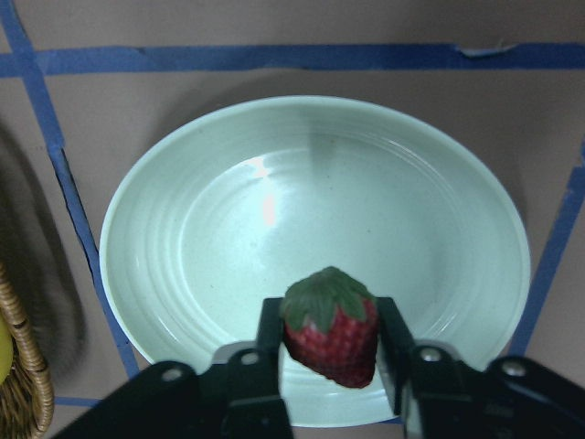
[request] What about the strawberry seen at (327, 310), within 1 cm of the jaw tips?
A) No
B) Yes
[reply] A) No
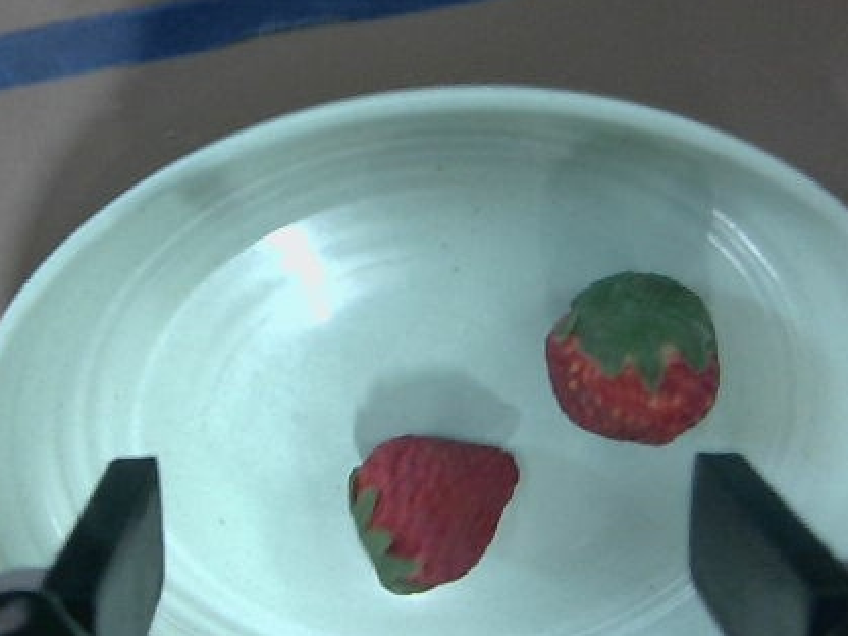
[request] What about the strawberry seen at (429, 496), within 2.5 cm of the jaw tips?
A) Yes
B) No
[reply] B) No
